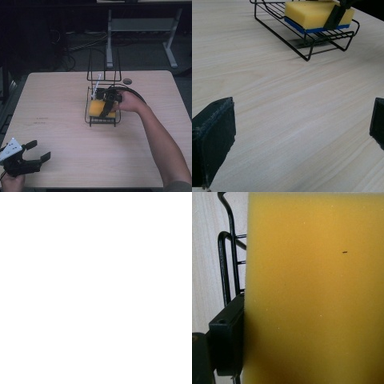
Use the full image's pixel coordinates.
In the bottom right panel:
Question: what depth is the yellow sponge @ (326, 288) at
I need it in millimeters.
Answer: Looks like 61 mm.

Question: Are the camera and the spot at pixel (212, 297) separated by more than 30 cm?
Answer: No

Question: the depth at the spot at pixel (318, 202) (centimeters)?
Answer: Roughly 6.3 cm.

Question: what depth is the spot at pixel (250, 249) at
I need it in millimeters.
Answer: It's 68 mm away.

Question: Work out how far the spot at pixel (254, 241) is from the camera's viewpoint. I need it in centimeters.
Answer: Depth: 6.7 cm.

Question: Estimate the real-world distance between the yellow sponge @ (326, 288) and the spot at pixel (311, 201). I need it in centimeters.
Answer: 3.3 cm or so.

